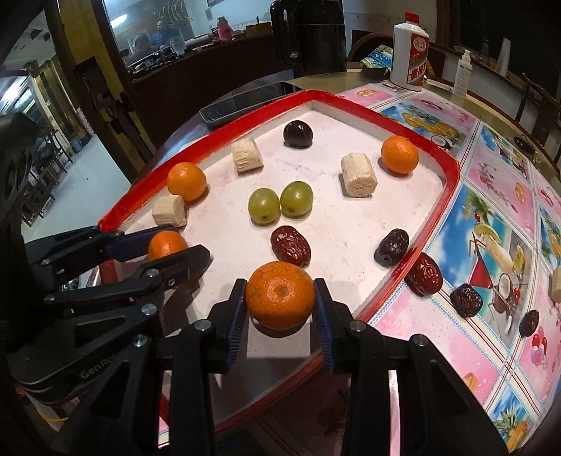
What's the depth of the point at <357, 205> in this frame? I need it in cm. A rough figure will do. Maybe 16 cm.
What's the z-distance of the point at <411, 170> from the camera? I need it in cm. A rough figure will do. Close to 16 cm.
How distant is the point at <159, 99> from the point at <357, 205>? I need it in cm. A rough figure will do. Looks like 117 cm.
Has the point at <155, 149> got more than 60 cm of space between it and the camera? yes
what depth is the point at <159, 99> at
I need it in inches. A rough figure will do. It's about 33 in away.
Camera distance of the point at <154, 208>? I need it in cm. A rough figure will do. Maybe 15 cm.
